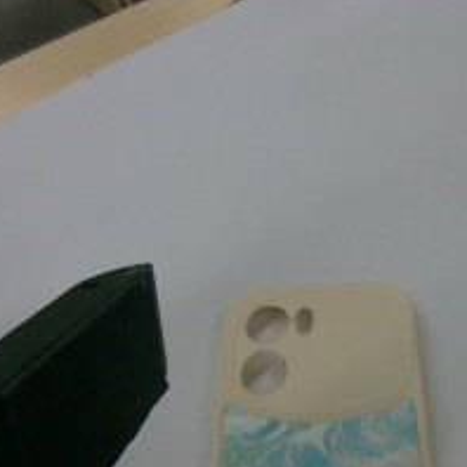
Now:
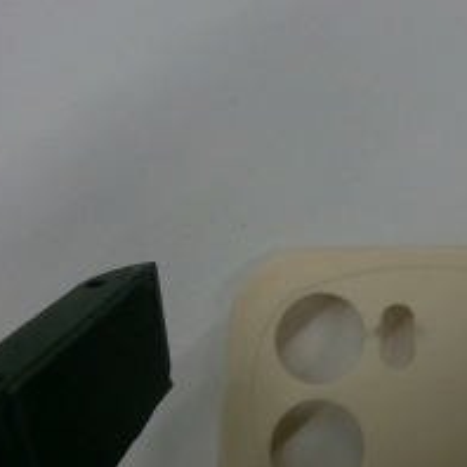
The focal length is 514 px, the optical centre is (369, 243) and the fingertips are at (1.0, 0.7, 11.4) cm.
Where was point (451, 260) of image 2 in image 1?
[334, 287]
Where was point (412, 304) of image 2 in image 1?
[312, 307]
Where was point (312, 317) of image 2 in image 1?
[268, 323]
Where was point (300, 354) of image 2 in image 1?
[261, 338]
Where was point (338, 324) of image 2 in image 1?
[279, 323]
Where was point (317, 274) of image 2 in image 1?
[266, 297]
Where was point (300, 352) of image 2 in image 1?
[261, 337]
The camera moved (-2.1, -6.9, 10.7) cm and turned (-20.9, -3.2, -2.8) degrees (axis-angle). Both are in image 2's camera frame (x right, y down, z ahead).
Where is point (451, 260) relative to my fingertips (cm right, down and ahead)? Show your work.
In image 1: (334, 287)
Lens distortion: small
With the camera's turn undone = (334, 287) rotated by (20.9, 3.2, 2.8) degrees = (365, 95)
Shift in y = 95 - 260 = -165 px
Pixels from centre = 95 - 243 = -148 px
Depth = (focal length × move down - pixels from centre × move ahead) / shift = (514 × (-6.9) - (-148) × 10.7) / (-165) = (-3546.6 - (-1583.6)) / (-165) = -1963 / (-165) = 11.9 cm
Right of the camera = (x - centre x) × depth / focal length = (451 - 369) × 11.9 / 514 = 1.9 cm
Down from the camera = (y - centre y) × depth / focal length = (260 - 243) × 11.9 / 514 = 0.4 cm
From the fingertips = (right, down, depth) - fingertips = (1.9, 0.4, 11.9) - (1.0, 0.7, 11.4) = (0.9, -0.3, 0.5) cm
If I closed now, would that point be between the fingertips? maybe
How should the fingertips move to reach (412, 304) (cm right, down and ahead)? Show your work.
In image 1: (312, 307)
Lens distortion: small
With the camera's turn undone = (312, 307) rotated by (20.9, 3.2, 2.8) degrees = (342, 115)
Shift in y = 115 - 304 = -189 px
Pixels from centre = 115 - 243 = -128 px
Depth = (focal length × move down - pixels from centre × move ahead) / shift = (514 × (-6.9) - (-128) × 10.7) / (-189) = (-3546.6 - (-1369.6)) / (-189) = -2177 / (-189) = 11.5 cm
Right of the camera = (x - centre x) × depth / focal length = (412 - 369) × 11.5 / 514 = 1.0 cm
Down from the camera = (y - centre y) × depth / focal length = (304 - 243) × 11.5 / 514 = 1.4 cm
From the fingertips = (right, down, depth) - fingertips = (1.0, 1.4, 11.5) - (1.0, 0.7, 11.4) = (0.0, 0.7, 0.1) cm
If I closed now, would that point be between the fingertips? yes
